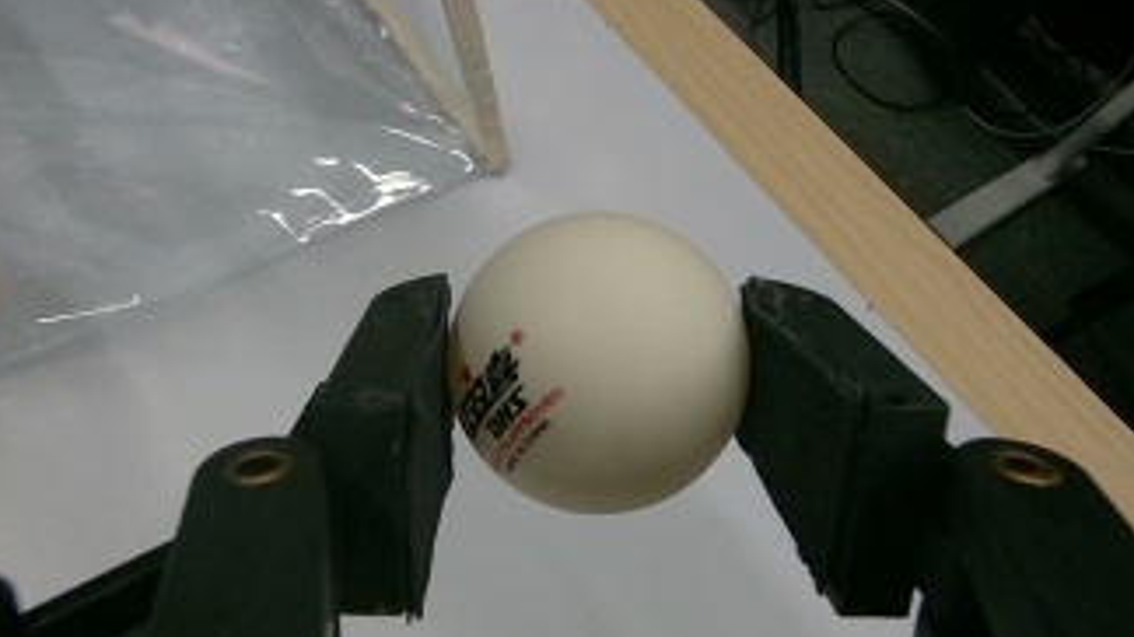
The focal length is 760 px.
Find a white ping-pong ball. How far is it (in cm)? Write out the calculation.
Location: (600, 334)
Opposite edges: (453, 364), (747, 364)
Apparent size = 747 - 453 = 294 px
True size: about 3.4 cm
Depth = focal length * true size / apparent size = 760 * 3.4 / 294 = 8.8 cm
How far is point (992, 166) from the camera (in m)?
1.47
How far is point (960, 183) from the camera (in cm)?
142.7
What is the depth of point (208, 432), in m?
0.25
